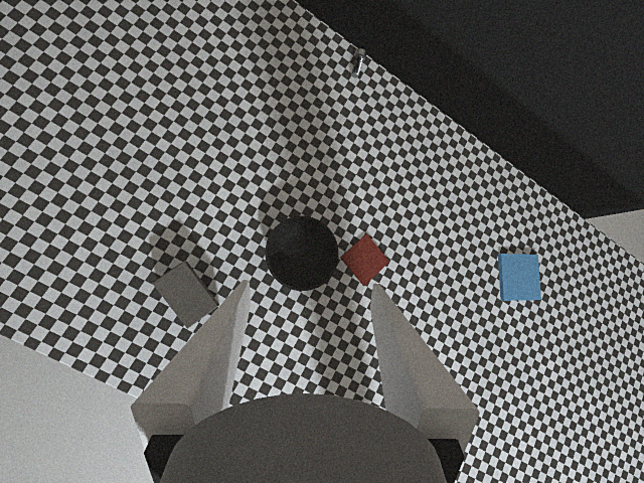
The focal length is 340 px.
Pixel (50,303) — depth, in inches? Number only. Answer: 13.3
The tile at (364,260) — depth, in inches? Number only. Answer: 16.9
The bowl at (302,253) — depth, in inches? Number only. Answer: 16.0
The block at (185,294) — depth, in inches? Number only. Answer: 13.6
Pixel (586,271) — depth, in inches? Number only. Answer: 20.9
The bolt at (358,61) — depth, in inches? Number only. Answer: 17.6
